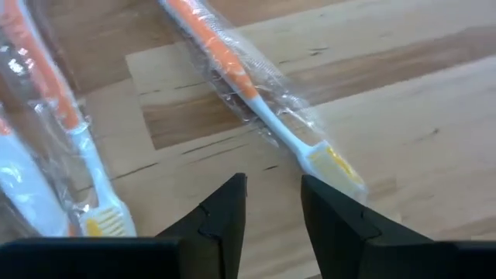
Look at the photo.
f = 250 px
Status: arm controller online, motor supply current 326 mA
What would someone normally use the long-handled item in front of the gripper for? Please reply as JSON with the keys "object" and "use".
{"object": "toothbrush", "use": "cleaning teeth"}
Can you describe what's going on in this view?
A black two-fingered gripper is positioned over a wooden surface. One wrapped item lies just ahead of its fingers, and more wrapped items lie off to the left.
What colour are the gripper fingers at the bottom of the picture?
Black
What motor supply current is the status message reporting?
326 mA
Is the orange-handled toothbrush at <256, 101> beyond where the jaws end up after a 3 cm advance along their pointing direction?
no
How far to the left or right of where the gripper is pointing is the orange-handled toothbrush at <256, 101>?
Around 0.7 cm left.
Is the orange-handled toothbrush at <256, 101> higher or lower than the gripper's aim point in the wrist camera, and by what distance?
Looks like 3.3 cm up.
